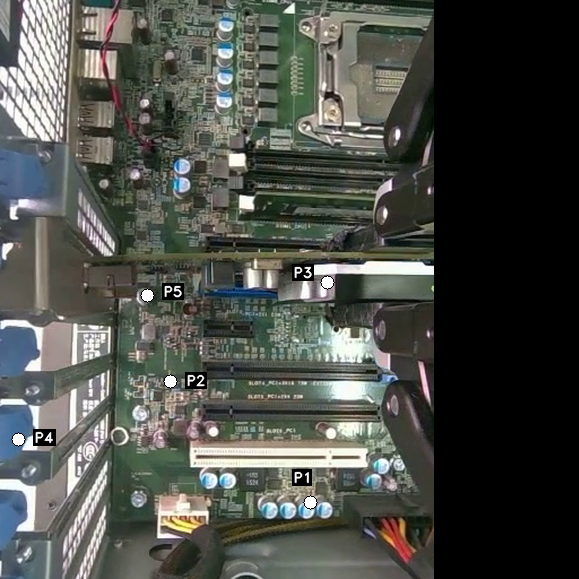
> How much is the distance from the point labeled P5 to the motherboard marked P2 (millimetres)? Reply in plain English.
45 mm
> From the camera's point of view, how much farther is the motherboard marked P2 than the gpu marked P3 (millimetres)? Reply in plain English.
Approximately 88 mm.
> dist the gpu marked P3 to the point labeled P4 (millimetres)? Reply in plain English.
94 mm or so.
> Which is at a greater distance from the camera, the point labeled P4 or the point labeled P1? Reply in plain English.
The point labeled P1 is farther.
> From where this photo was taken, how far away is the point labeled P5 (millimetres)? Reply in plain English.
I'd say 224 mm.
